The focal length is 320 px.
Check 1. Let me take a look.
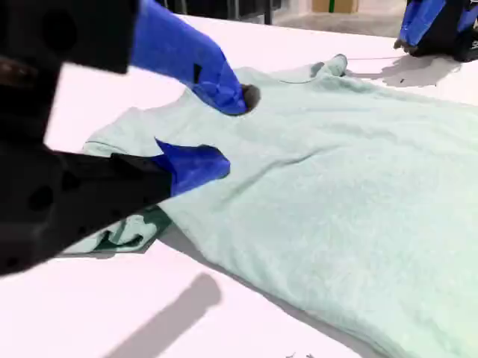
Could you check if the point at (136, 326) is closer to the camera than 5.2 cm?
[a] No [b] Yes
a
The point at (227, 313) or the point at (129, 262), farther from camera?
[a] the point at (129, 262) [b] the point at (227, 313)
a
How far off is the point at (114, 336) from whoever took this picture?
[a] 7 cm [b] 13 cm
b
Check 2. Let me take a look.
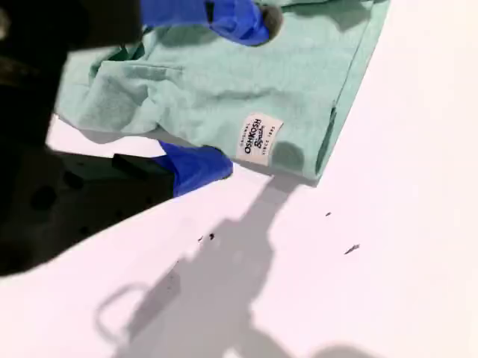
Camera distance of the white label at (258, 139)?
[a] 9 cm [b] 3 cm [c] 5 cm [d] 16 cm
d
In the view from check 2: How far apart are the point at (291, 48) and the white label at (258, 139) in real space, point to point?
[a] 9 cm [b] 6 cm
b
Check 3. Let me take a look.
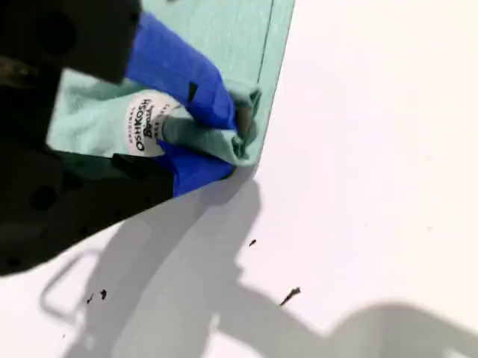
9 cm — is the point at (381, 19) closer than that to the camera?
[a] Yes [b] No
b
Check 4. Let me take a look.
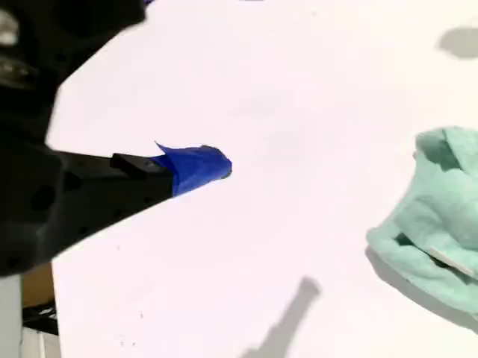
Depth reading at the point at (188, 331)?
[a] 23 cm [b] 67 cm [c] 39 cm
a
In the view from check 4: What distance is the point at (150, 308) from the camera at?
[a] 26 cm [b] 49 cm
a
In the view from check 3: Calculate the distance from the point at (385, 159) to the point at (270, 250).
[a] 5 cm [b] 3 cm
a
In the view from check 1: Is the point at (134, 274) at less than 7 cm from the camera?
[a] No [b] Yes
a
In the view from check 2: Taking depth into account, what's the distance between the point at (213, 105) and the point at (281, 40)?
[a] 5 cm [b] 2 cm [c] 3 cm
a
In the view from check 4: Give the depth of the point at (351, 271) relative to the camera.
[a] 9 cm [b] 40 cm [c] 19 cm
c
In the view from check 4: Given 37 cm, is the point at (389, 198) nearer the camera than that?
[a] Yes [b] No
a
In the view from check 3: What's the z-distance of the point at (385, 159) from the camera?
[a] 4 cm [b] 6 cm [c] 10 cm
c
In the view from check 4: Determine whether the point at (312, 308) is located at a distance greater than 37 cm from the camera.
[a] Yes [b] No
b
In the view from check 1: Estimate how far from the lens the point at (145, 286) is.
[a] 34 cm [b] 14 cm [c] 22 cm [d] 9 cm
b
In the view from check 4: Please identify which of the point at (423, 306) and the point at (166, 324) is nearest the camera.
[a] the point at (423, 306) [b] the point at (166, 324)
a
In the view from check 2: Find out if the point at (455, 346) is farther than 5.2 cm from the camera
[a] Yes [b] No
a
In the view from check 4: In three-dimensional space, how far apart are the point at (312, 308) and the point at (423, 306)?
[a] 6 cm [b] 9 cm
a
